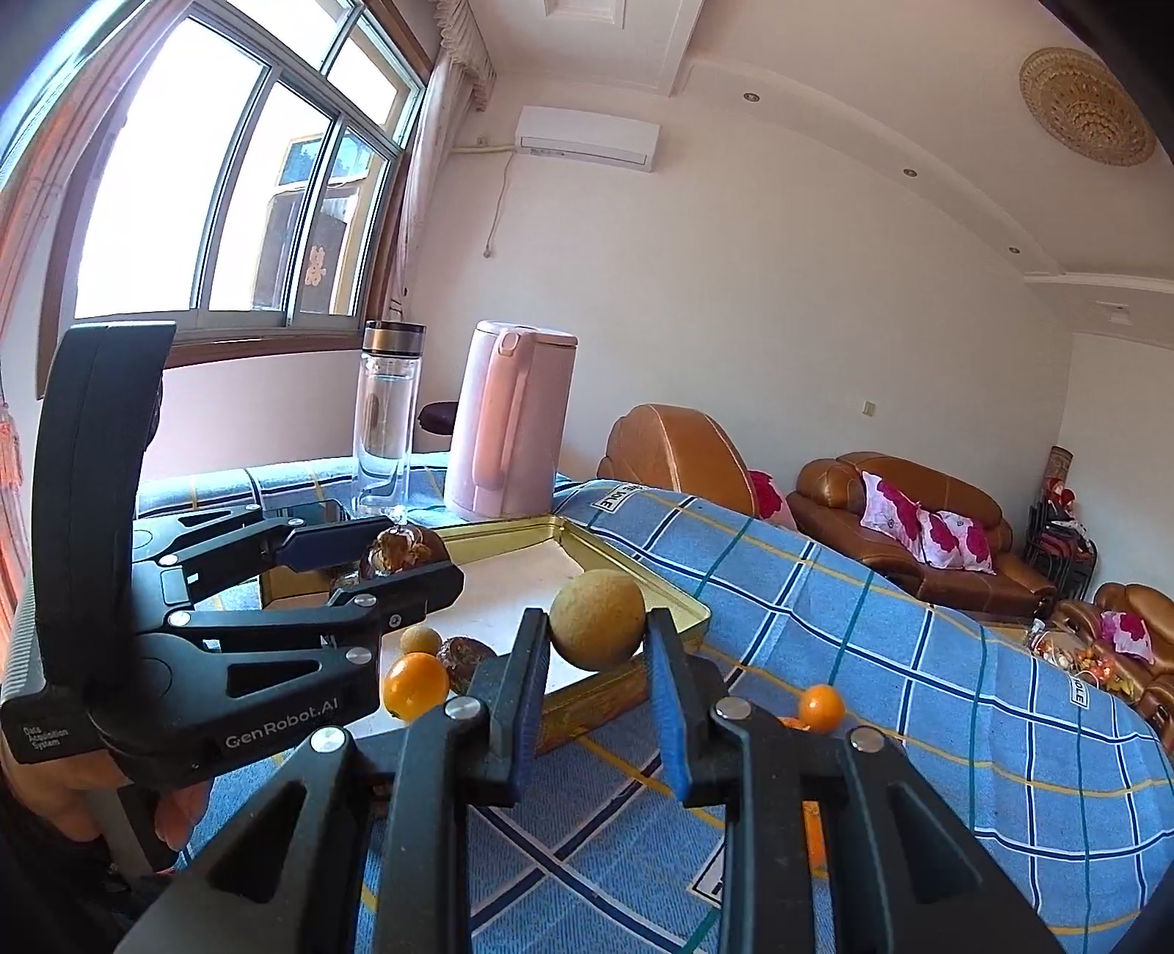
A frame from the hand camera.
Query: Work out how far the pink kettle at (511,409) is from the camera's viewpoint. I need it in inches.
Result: It's about 16.7 in away.
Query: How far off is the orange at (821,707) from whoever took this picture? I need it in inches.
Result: Estimated at 10.3 in.
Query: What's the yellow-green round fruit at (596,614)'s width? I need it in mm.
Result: It measures about 24 mm.
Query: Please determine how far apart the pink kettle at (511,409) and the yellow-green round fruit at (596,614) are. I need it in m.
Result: I get 0.346 m.
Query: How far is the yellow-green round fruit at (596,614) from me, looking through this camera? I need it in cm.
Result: Somewhere near 11.0 cm.
